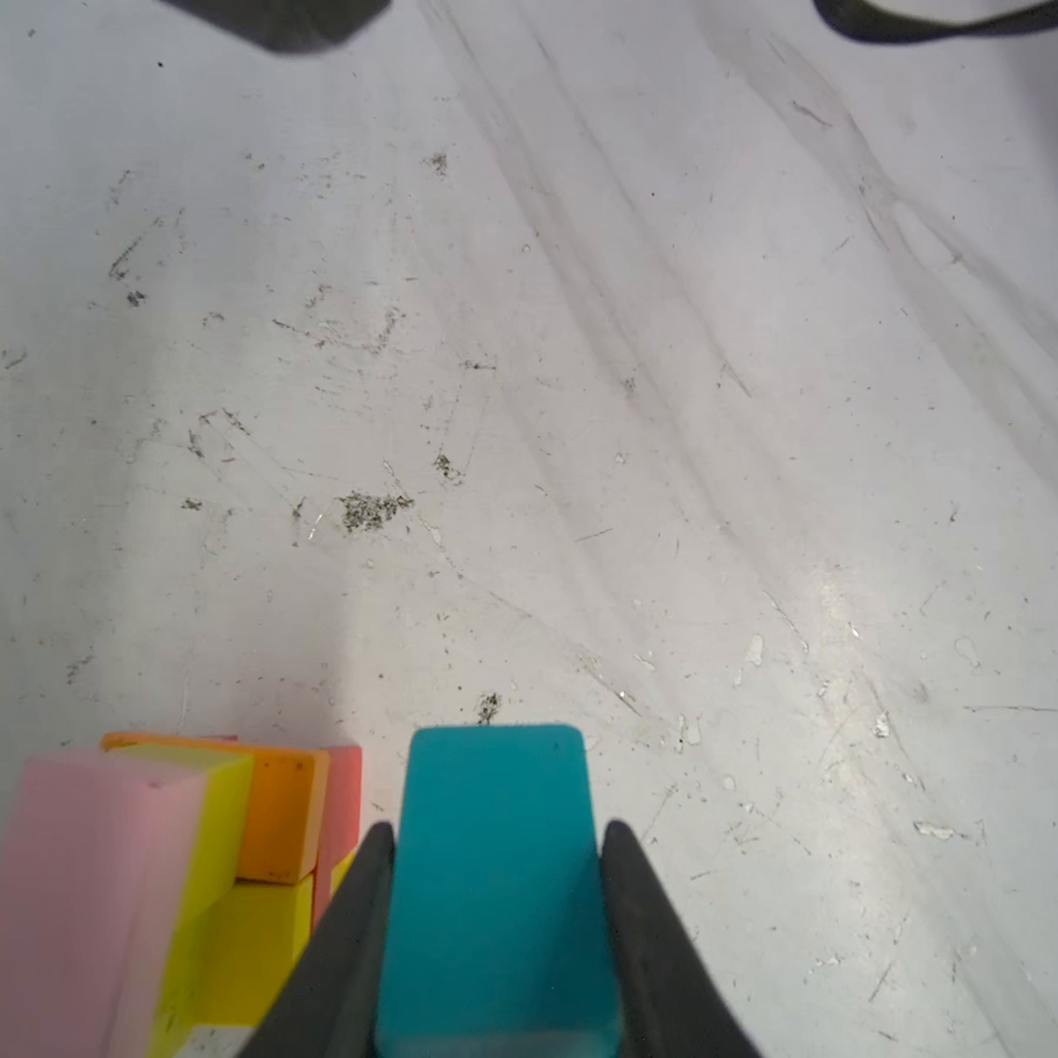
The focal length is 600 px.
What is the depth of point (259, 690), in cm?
21.7
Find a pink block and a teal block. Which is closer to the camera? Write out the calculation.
Pink block: pixel (91, 865), depth ~ 10.9 cm
Teal block: pixel (496, 960), depth ~ 7.4 cm
Depths: 7.4 < 10.9
Closer to the camera: teal block
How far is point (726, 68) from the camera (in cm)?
27.9
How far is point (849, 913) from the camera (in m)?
0.192
